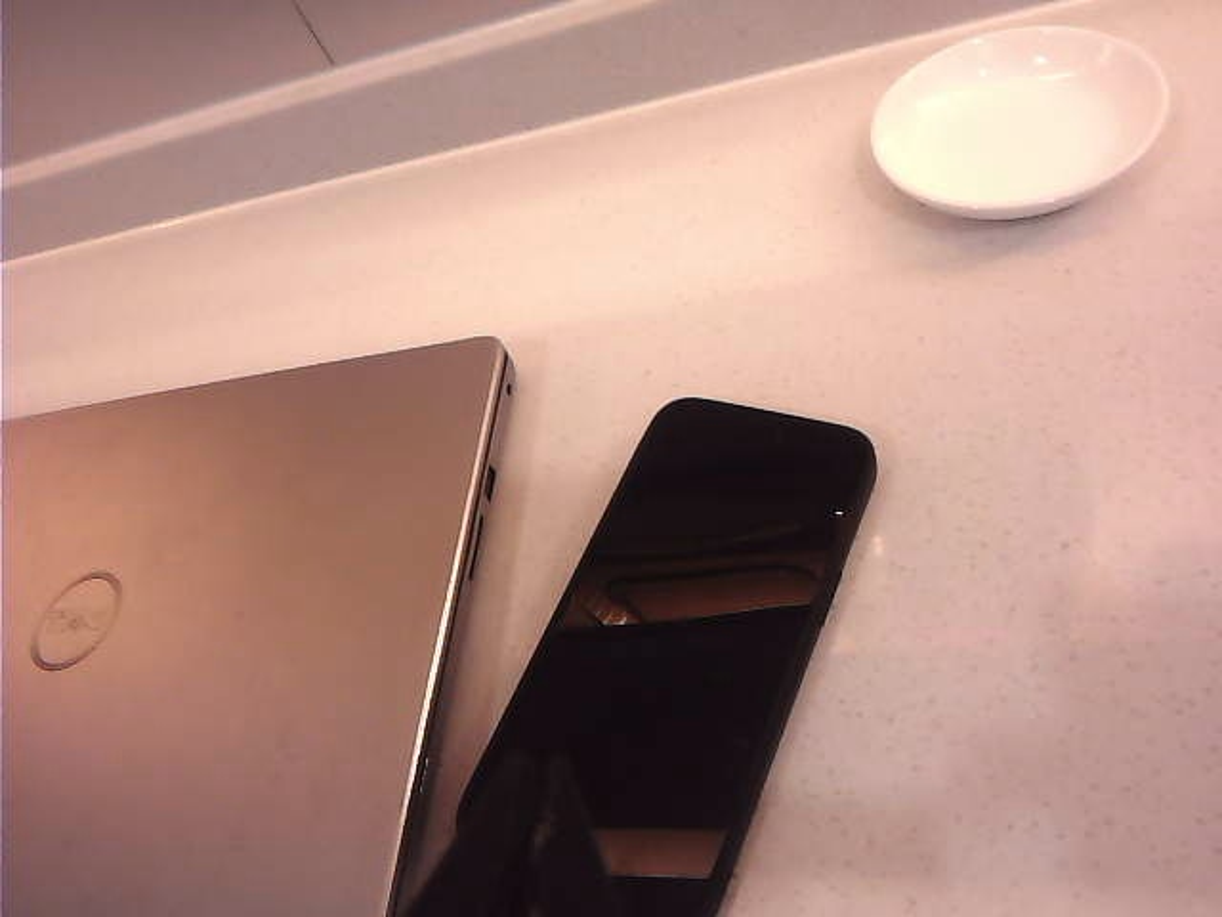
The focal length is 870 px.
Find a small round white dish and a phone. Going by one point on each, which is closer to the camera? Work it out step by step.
Small round white dish: pixel (1018, 117), depth ≈ 34.0 cm
Phone: pixel (671, 671), depth ≈ 25.4 cm
Depths: 25.4 < 34.0
Closer: phone
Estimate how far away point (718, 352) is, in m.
0.33
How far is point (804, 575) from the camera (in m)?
0.26
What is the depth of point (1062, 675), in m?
0.23
